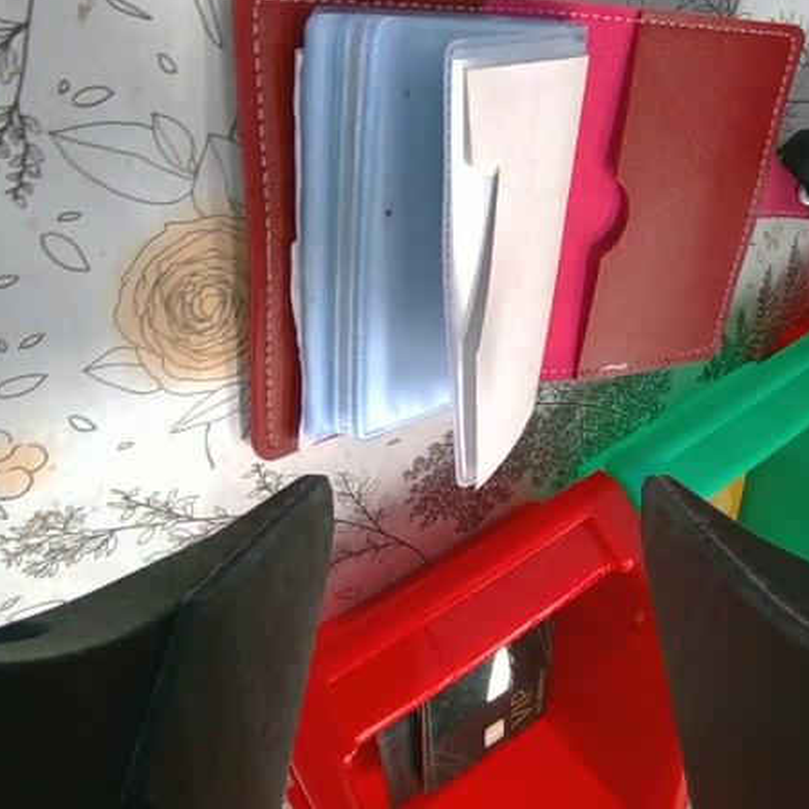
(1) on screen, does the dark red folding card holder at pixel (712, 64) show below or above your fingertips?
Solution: above
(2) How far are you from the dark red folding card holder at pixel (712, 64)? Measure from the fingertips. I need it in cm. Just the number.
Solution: 13.2
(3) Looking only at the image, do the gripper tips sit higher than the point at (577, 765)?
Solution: yes
